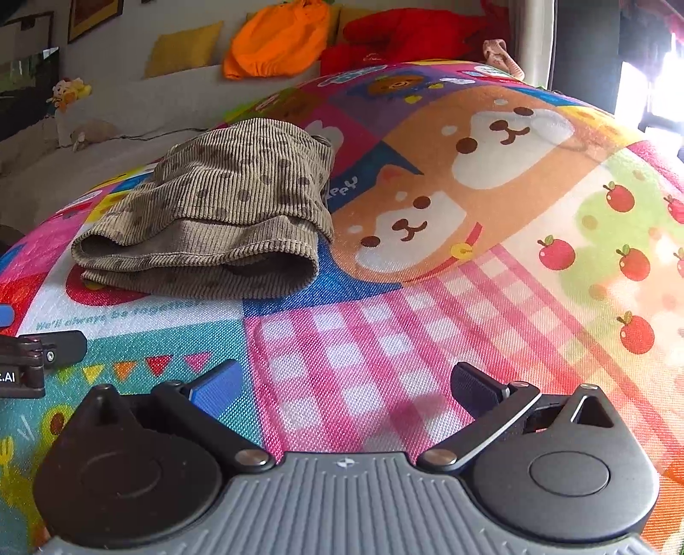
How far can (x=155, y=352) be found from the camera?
0.516 ft

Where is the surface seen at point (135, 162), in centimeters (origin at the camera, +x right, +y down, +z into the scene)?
(-61.8, -37.4, 72.7)

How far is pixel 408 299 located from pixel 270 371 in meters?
0.104

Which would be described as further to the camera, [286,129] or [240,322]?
[286,129]

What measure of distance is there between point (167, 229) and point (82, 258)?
0.087 meters

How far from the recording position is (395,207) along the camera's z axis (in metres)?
0.294

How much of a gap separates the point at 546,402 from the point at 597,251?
18.1cm

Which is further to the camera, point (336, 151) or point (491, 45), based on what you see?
point (491, 45)

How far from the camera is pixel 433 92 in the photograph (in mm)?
345

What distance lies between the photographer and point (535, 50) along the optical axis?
1.657ft

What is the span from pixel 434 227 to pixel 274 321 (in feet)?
0.512

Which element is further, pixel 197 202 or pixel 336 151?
pixel 336 151

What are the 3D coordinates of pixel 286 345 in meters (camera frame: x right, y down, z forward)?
(-0.034, 0.030, 0.176)

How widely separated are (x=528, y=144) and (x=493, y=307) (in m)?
0.181

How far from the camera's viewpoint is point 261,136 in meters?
0.272

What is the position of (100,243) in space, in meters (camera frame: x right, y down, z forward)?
(-0.200, -0.038, 0.201)

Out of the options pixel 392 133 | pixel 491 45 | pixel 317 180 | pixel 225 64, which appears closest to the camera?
pixel 317 180

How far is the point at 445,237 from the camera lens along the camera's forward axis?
25.2 centimetres

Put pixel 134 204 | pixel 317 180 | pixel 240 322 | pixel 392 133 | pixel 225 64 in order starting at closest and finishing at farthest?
pixel 240 322, pixel 134 204, pixel 317 180, pixel 392 133, pixel 225 64

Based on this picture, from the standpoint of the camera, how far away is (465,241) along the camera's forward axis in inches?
9.57

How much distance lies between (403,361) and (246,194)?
0.536ft

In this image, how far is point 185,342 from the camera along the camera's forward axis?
0.167m

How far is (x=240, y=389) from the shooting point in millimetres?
144
